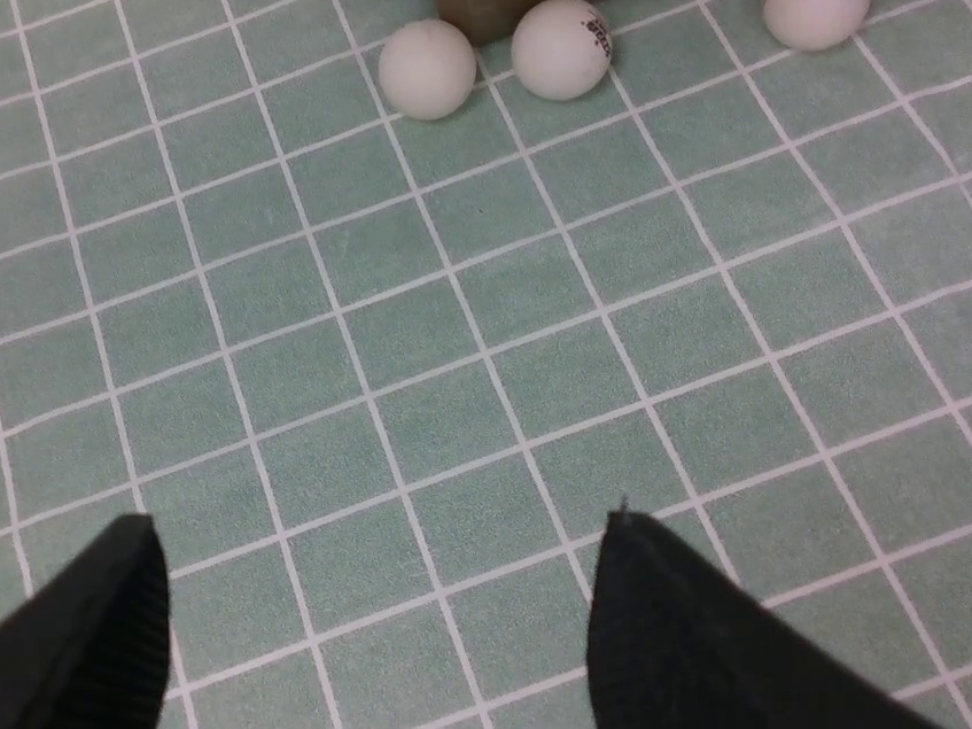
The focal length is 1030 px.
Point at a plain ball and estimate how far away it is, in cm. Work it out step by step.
Pixel: (428, 61)
Edge pixels: (427, 20), (427, 119)
Size in pixels = 119 - 20 = 99 px
Physical size ≈ 3.9 cm
Depth = focal length * physical size / size in pixels = 1030 * 3.9 / 99 = 40.6 cm
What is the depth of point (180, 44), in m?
0.473
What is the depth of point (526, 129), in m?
0.429
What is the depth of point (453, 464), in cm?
37.7
